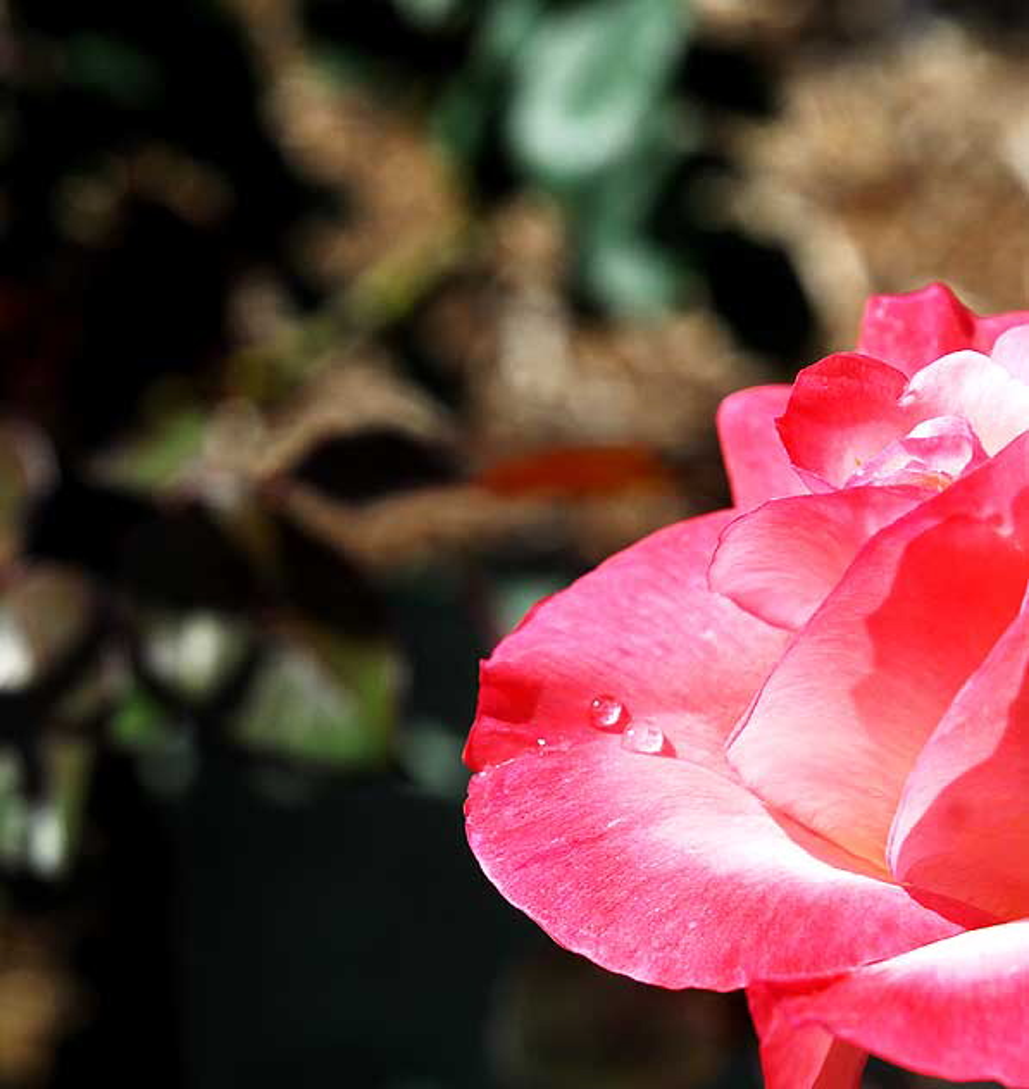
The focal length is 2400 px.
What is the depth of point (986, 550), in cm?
21.3
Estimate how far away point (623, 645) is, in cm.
23.6
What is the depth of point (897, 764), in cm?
22.3
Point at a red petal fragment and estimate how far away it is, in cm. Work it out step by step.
Location: (676, 872)
Edge pixels: (466, 807), (955, 931)
Size in pixels = √((955 - 466)² + (931 - 807)²) = 504 px
Actual size ≈ 4.5 cm
Depth = focal length × actual size / size in pixels = 2400 × 4.5 / 504 = 21.4 cm
